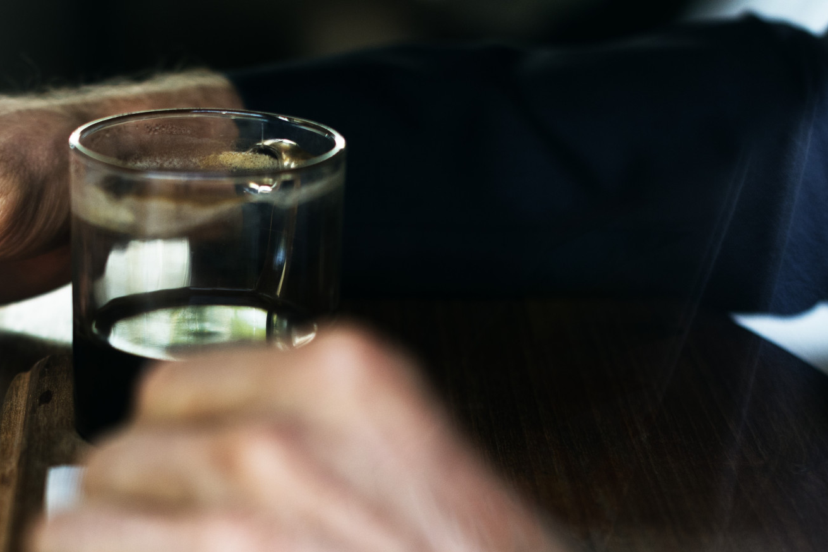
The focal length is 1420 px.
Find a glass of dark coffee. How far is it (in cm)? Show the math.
Position in the image: (197, 243)
Edges: (76, 362), (318, 124)
Apparent size = √((318 − 76)² + (362 − 124)²) = 339 px
Real size ≈ 9.7 cm
Depth = focal length × real size ÷ apparent size = 1420 × 9.7 ÷ 339 = 40.6 cm
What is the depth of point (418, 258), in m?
0.586
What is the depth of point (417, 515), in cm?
33.7
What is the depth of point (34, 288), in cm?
55.3
